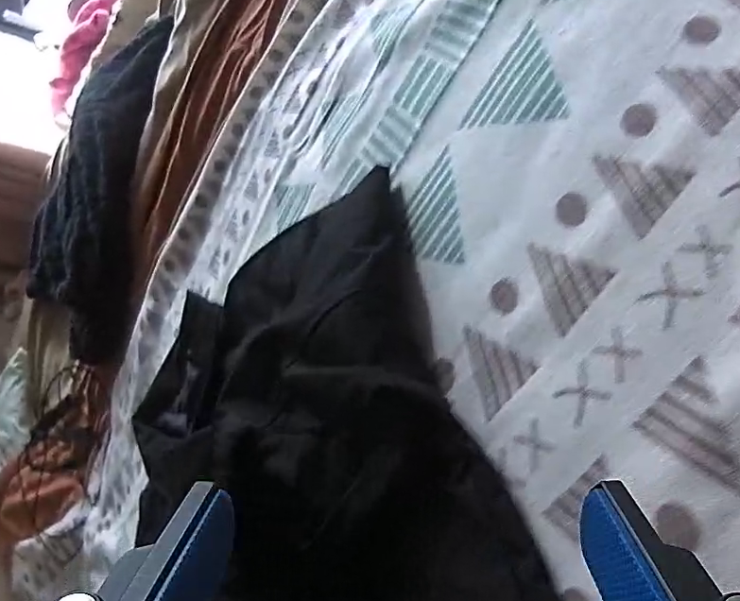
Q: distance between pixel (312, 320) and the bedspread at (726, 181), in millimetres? 197 mm
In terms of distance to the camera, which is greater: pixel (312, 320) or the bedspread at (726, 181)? pixel (312, 320)
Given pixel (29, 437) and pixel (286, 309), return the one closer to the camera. pixel (286, 309)
